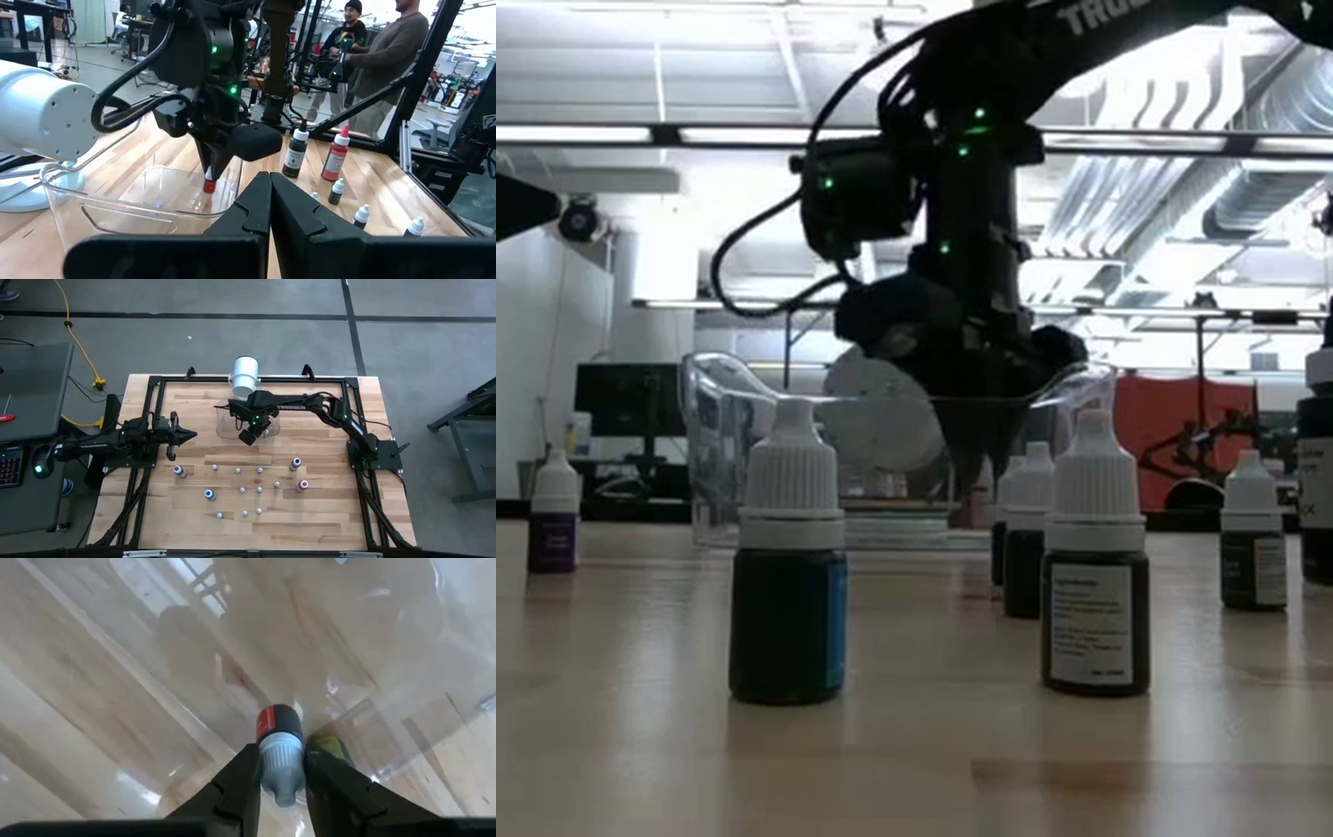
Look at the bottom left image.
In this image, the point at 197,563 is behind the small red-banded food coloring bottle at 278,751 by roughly 23 mm.
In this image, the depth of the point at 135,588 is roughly 130 mm.
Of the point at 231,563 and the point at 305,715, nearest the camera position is the point at 231,563.
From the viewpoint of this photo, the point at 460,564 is 121 mm away.
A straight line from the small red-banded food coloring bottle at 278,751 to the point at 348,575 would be 79 mm long.
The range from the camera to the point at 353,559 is 122 mm.
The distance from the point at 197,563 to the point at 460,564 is 107 mm.
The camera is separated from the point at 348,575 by 124 mm.
